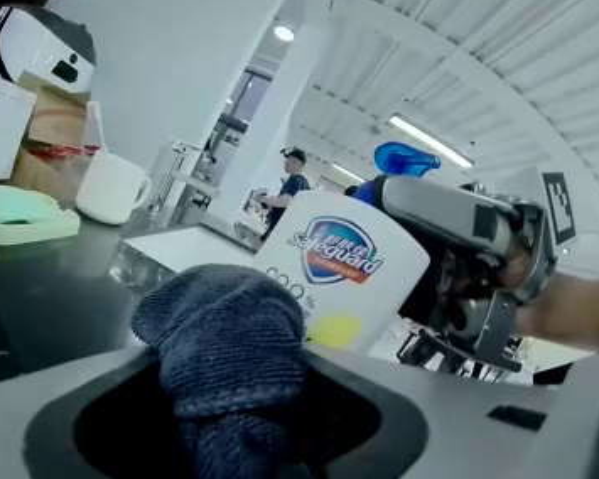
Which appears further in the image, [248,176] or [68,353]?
[248,176]

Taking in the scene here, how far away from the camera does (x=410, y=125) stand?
276.7 centimetres

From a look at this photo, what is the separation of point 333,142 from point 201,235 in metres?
4.656

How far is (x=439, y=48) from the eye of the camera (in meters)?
1.748

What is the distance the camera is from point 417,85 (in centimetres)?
250.6

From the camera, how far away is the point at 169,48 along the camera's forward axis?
1019mm

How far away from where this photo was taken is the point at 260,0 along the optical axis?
3.488ft

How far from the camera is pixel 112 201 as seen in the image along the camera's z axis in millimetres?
285

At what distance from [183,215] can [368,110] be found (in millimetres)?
3619

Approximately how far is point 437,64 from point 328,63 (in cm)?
144.0

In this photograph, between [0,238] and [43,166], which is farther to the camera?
[43,166]

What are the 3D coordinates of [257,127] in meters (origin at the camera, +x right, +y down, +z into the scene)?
(-0.312, -0.916, 1.944)

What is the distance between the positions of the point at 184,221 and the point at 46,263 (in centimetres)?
48.9

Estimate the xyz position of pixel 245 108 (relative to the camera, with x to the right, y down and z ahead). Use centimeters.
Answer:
(-119.0, -319.4, 564.6)

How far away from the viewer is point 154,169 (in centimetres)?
45.7

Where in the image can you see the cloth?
[225,339]

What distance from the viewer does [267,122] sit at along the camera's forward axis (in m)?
1.951

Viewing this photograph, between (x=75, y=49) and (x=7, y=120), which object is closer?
(x=7, y=120)
